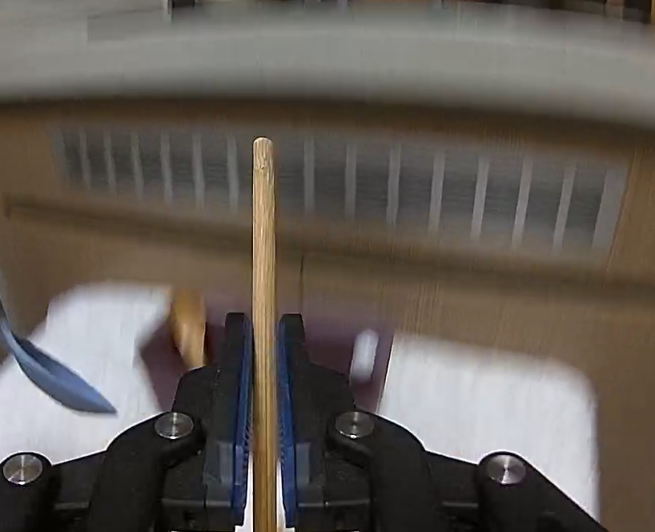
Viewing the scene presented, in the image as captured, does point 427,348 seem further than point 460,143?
Yes

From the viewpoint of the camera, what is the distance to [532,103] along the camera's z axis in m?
0.352

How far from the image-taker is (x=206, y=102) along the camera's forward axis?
16.71 inches

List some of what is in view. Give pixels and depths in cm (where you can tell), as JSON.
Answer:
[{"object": "maroon utensil holder", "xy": [331, 352]}, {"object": "white lace cloth", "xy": [492, 409]}, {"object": "vent grille", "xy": [347, 183], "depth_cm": 43.0}, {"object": "wooden chopstick", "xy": [262, 233]}]

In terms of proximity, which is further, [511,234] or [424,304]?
[424,304]

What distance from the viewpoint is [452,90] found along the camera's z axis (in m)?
0.342

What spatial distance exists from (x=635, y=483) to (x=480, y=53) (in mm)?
597

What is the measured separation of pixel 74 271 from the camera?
603 millimetres

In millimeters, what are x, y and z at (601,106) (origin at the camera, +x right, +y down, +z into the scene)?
(222, -116, 333)

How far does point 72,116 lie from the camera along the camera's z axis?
0.474m

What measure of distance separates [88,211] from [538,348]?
0.527 meters

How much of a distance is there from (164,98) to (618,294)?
18.90 inches

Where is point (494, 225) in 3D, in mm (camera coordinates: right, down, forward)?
(146, -32, 413)

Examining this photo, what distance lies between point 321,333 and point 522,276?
0.643 feet

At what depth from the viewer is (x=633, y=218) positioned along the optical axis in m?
0.373

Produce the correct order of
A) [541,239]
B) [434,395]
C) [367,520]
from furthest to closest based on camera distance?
[434,395]
[541,239]
[367,520]

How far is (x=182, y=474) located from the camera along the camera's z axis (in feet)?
0.249

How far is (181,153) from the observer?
46.0cm
